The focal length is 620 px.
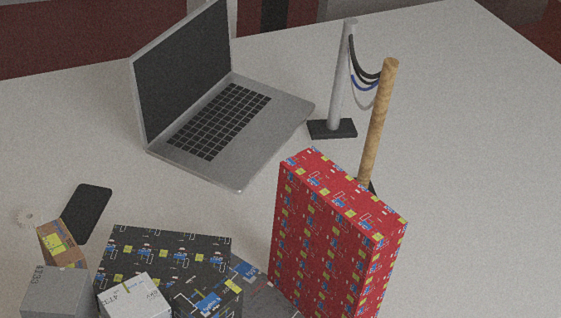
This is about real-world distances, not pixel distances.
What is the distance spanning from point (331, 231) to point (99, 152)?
63.1cm

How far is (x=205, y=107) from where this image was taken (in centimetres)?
141.8

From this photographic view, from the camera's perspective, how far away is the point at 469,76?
1621 mm

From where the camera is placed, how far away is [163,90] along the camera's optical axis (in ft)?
4.239

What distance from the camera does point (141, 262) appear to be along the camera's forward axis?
3.343ft

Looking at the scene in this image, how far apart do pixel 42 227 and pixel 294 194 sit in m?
0.371

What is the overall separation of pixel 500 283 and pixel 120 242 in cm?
67.5

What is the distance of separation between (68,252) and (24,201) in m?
0.364

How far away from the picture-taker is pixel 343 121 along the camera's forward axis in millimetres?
1416

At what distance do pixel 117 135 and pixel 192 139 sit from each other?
164 mm

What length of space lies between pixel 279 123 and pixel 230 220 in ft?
0.997

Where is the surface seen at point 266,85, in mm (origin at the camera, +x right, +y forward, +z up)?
(-33, 1503, 177)

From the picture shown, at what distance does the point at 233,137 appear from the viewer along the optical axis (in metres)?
1.349

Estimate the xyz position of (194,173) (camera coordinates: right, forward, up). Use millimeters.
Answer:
(-175, 1263, -30)

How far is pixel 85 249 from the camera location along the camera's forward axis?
110.5 centimetres

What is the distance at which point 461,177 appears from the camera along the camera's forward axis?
4.369 ft

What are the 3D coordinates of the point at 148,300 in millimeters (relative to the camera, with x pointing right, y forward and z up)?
(-172, 803, -184)

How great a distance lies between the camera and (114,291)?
809 mm
